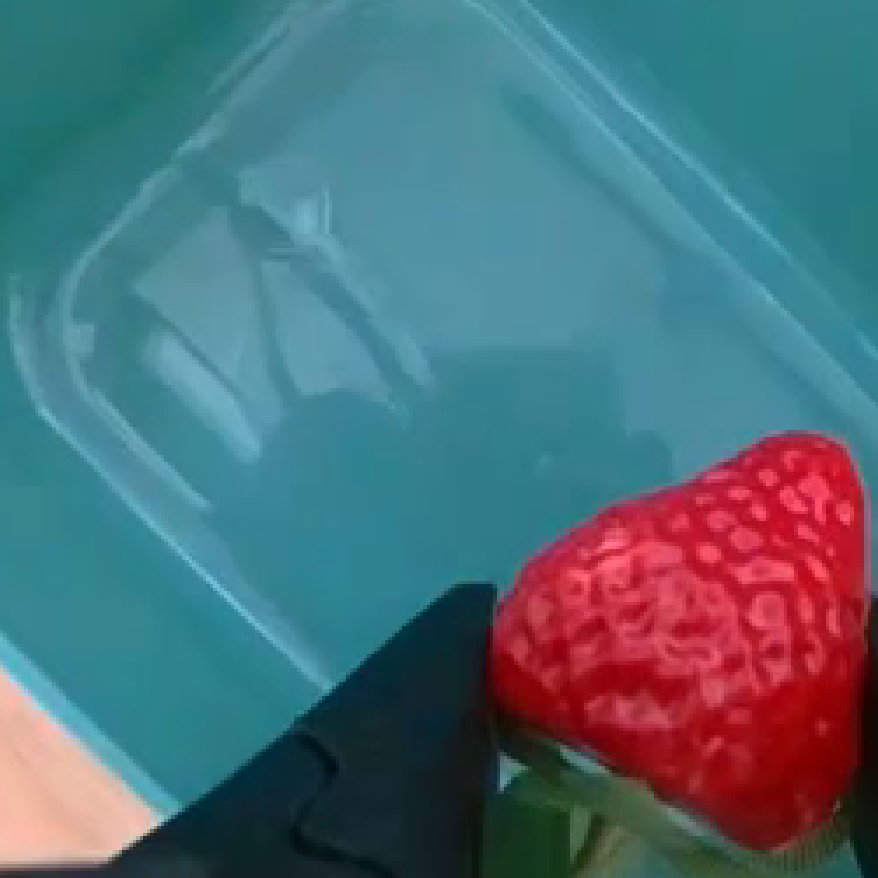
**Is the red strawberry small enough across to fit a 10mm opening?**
no

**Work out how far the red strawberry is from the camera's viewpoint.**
83mm

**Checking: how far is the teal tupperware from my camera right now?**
146mm

